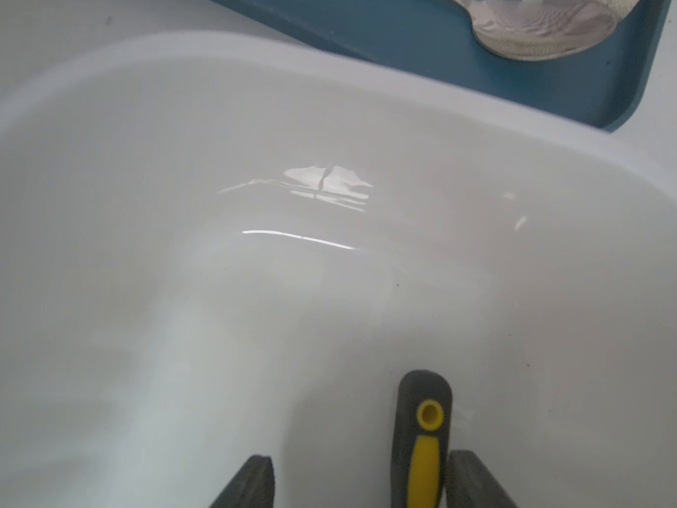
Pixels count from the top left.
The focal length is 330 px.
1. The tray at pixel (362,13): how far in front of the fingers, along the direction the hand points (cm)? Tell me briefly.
About 11.0 cm, forward only.
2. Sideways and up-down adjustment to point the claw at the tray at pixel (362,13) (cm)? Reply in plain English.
0.8 cm right and 11.7 cm up to line up with the tray at pixel (362,13).
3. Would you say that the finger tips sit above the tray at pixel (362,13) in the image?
No.
